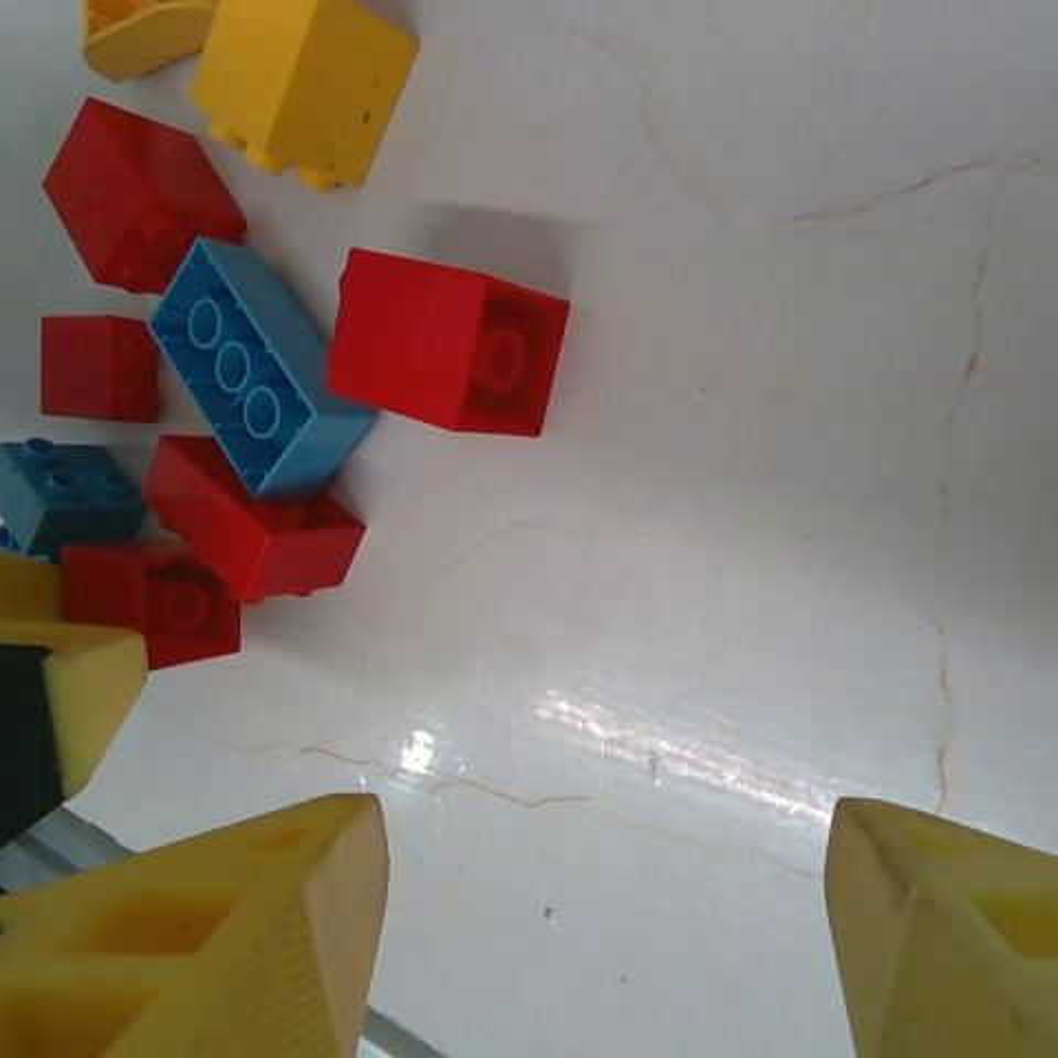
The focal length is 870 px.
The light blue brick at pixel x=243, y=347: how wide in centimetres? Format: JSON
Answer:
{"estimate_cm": 3.6}
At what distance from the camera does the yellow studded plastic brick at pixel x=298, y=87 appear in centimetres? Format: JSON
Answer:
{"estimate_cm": 19.4}
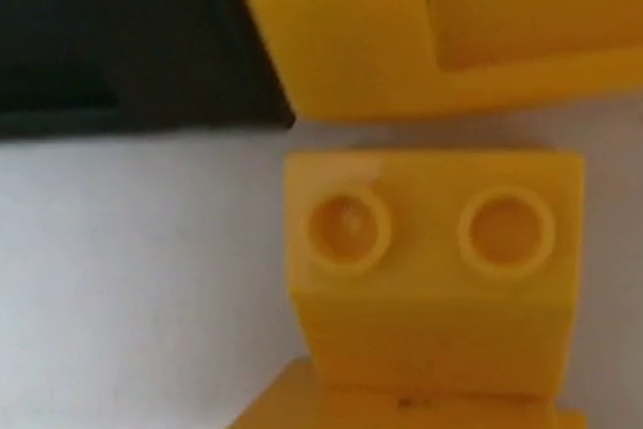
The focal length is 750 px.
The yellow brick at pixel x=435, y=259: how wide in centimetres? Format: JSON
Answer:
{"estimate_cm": 3.0}
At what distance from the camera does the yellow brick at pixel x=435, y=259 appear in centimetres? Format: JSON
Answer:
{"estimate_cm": 7.7}
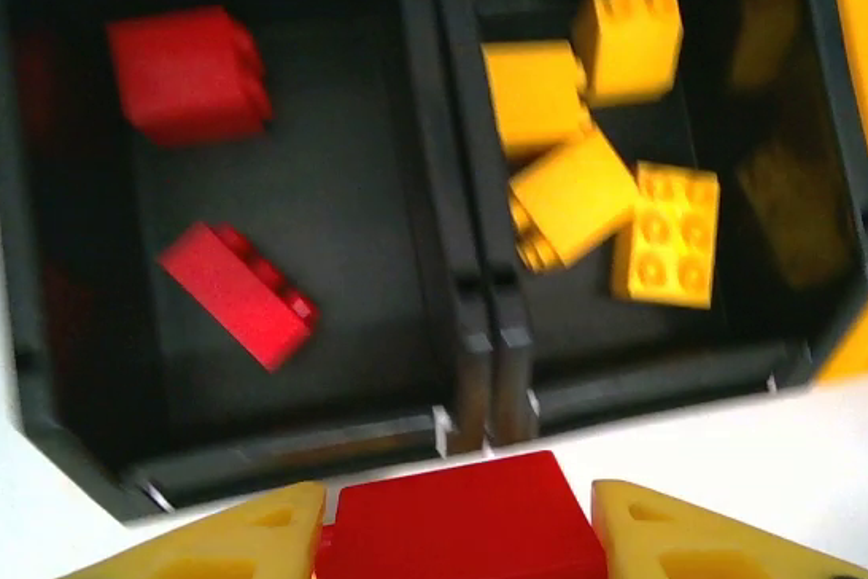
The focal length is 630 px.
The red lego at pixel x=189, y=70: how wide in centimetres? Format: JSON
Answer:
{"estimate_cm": 4.8}
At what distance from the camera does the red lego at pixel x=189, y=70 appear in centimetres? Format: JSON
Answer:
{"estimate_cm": 20.4}
